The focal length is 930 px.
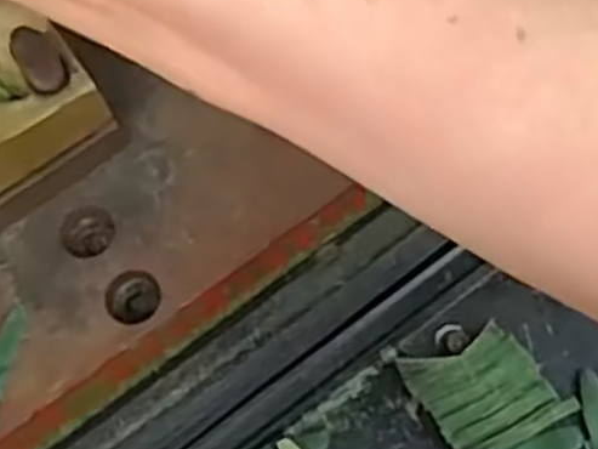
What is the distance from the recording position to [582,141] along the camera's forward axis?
0.637ft

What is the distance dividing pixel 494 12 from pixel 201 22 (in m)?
0.06

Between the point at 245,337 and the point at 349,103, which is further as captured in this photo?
the point at 245,337

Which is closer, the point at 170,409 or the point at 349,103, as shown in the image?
the point at 349,103

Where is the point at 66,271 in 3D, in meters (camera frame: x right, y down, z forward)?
(-0.086, 0.017, 0.350)

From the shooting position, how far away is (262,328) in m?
0.40

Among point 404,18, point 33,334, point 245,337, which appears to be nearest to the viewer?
point 404,18

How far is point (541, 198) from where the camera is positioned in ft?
0.67

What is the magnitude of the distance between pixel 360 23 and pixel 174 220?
177 millimetres

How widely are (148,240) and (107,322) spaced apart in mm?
34

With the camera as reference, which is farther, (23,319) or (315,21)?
(23,319)

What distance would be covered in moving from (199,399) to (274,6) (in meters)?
0.25

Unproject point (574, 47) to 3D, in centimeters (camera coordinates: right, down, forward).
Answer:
(5.7, -3.6, 19.1)

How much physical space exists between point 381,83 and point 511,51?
0.03 meters

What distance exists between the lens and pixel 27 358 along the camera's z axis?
341 millimetres

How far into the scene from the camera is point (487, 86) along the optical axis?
0.20m

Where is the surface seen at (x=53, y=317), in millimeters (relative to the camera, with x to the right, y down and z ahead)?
(-90, 34, 346)

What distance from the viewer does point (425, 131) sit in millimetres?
203

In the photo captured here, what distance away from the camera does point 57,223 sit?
0.35 meters

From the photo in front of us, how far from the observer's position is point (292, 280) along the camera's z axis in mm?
397

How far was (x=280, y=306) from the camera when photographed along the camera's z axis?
399 mm

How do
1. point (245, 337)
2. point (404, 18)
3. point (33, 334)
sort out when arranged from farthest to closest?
point (245, 337) → point (33, 334) → point (404, 18)

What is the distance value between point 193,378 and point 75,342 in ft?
0.23
